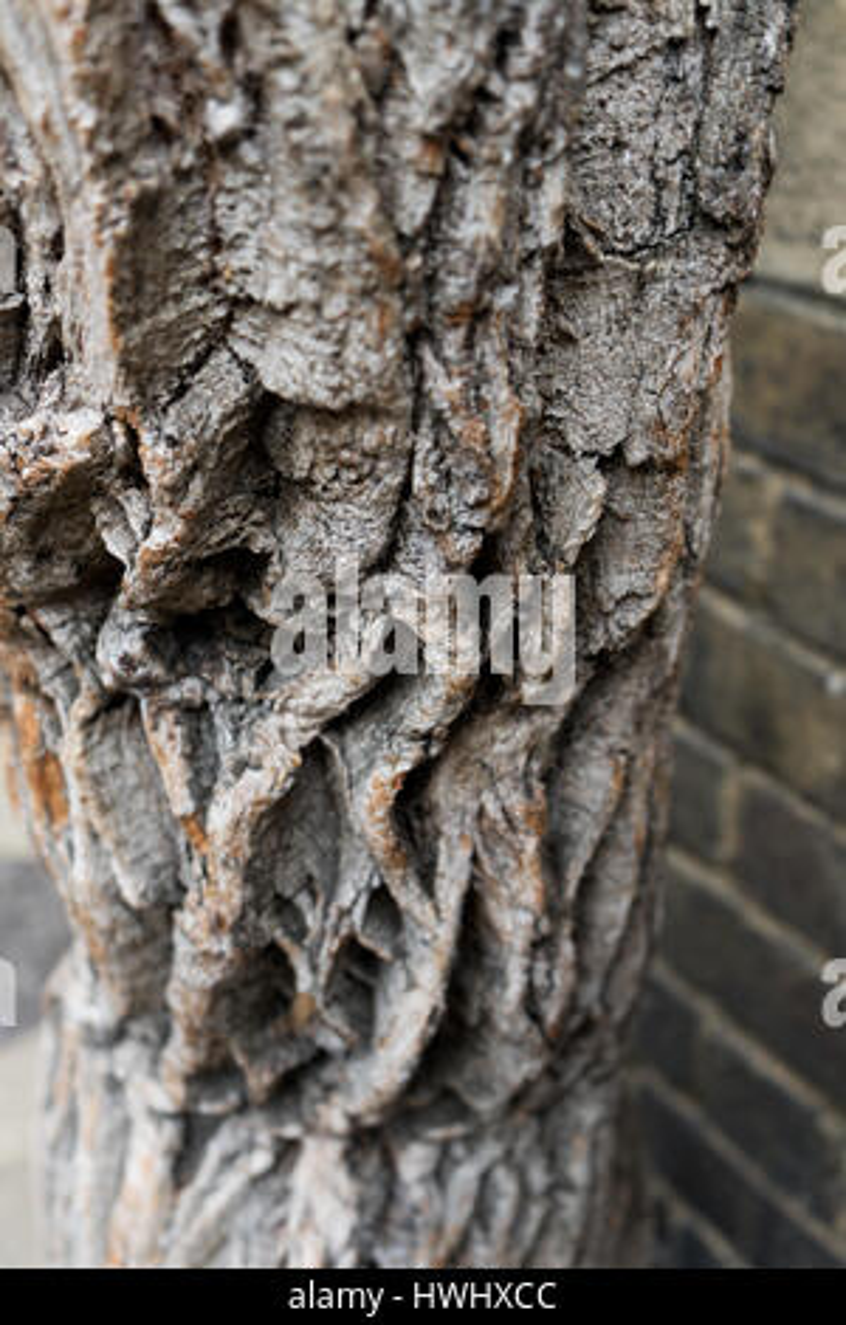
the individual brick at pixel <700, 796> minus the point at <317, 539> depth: 14.7 inches
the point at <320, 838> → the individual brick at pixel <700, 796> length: 14.6 inches
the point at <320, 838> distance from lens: 30.2 inches
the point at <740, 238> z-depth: 27.8 inches
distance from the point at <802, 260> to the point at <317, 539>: 13.9 inches
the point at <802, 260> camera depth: 37.8 inches
